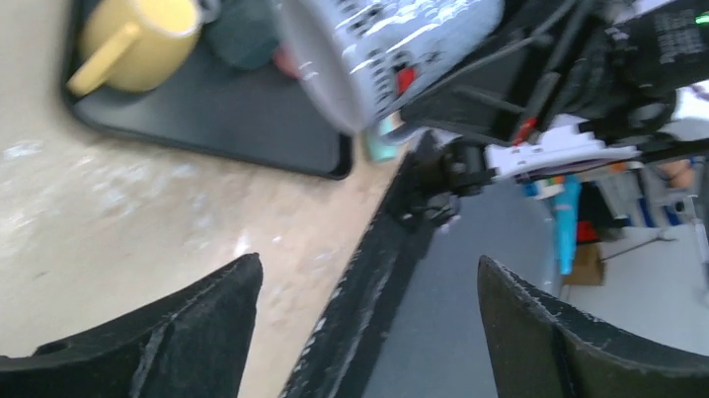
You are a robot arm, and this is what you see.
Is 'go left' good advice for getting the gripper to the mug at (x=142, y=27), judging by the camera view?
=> Yes.
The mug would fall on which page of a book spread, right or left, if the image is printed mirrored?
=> Right.
